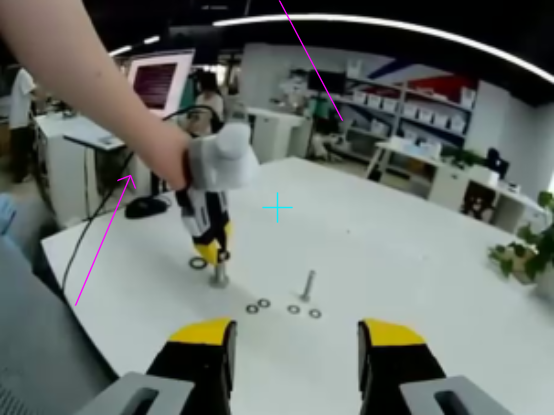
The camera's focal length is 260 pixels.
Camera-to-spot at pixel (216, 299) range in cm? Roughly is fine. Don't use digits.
Thirty-eight centimetres

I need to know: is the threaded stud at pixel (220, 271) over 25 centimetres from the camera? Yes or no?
Yes

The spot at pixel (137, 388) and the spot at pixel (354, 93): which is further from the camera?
The spot at pixel (354, 93)

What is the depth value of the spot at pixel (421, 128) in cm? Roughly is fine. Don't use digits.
Four hundred thirty-two centimetres

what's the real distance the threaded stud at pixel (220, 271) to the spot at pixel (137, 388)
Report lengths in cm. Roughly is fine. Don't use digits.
Thirty-five centimetres

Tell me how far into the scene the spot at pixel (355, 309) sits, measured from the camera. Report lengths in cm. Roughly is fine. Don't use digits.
Forty centimetres

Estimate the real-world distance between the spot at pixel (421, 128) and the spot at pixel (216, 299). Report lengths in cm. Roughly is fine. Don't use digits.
Five hundred nineteen centimetres

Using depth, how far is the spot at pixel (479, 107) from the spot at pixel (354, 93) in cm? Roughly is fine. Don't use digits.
Two hundred seventy centimetres

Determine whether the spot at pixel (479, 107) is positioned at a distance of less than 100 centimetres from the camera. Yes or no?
No

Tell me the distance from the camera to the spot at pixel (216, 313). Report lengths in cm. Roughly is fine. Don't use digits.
Thirty-five centimetres

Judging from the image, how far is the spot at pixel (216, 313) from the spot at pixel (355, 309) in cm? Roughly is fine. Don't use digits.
Twenty-three centimetres

